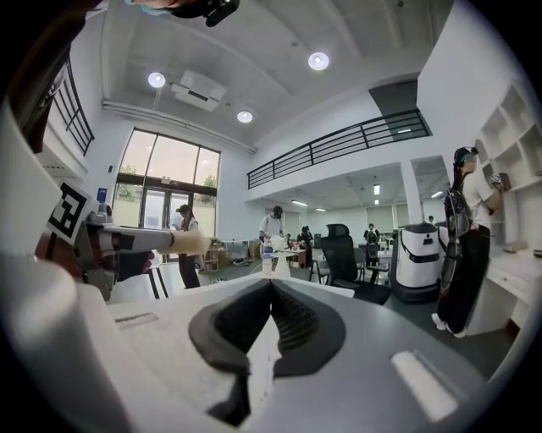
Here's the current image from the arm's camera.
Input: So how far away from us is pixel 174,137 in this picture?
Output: 352.4 centimeters
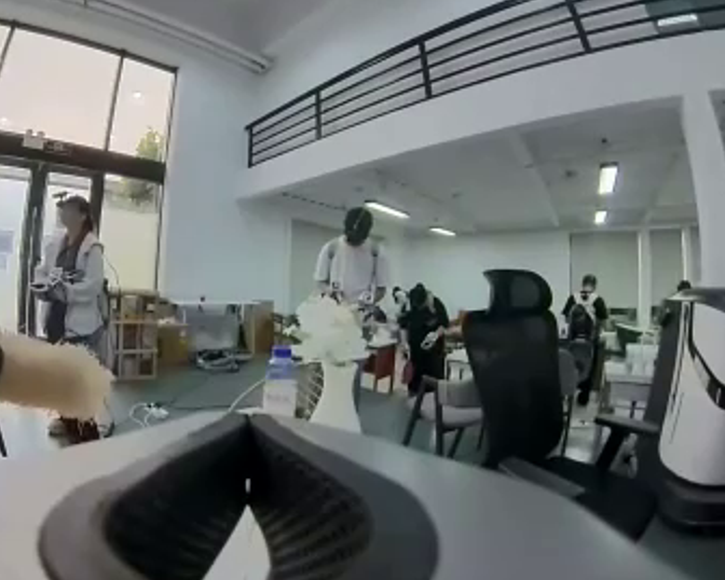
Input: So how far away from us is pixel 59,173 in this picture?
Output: 271.9 centimeters
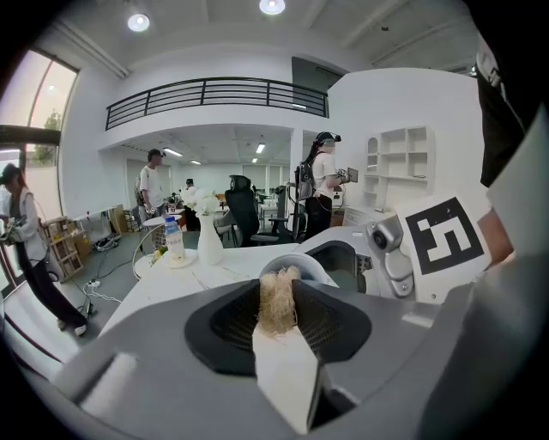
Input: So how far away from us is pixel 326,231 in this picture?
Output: 15.7 centimeters
